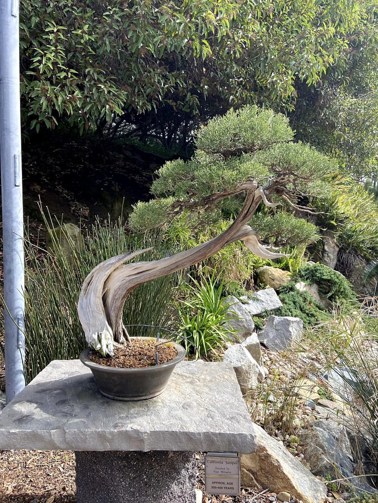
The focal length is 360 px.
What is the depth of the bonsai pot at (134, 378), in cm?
135.2
